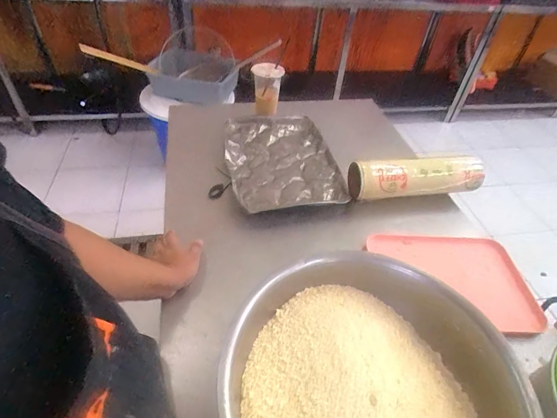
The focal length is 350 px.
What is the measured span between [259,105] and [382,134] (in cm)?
47.3

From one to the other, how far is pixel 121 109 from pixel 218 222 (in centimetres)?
212.3

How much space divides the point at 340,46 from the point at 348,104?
145.0cm

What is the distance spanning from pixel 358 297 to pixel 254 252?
0.25 meters

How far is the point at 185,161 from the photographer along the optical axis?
951mm

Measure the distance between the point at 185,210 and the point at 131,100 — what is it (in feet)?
6.58

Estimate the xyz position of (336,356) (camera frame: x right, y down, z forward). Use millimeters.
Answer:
(80, 203, 479)

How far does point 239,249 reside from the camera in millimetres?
746

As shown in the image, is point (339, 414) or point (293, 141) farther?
point (293, 141)

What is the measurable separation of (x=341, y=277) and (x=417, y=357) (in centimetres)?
16.0

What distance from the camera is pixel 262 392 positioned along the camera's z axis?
47.3 centimetres

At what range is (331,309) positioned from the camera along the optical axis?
55.1cm

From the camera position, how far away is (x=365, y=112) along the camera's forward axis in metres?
1.25

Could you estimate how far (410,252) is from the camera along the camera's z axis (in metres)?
0.75

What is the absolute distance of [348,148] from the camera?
4.502 ft

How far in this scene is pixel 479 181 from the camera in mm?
862

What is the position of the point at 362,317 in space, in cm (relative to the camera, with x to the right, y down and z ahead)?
(13.2, 17.0, 54.8)

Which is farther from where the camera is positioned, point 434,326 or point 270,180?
point 270,180

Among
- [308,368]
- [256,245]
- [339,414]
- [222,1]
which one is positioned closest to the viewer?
[339,414]

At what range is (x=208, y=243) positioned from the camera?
75.5cm

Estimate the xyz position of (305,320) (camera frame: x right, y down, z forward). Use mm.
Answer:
(42, 170, 533)

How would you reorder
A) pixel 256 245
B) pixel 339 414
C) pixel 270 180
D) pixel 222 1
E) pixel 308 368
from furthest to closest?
pixel 222 1
pixel 270 180
pixel 256 245
pixel 308 368
pixel 339 414

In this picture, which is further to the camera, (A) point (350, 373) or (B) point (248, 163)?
(B) point (248, 163)
